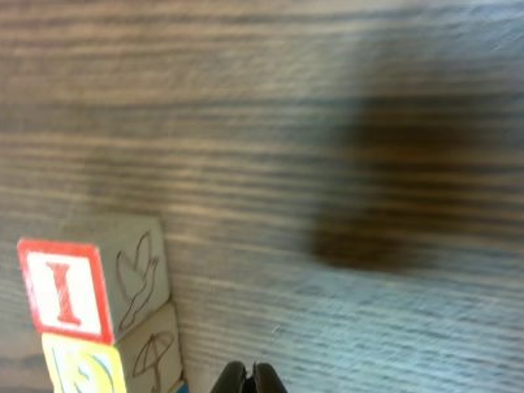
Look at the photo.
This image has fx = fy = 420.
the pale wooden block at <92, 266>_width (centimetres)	4.1
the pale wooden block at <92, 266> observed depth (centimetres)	11.2
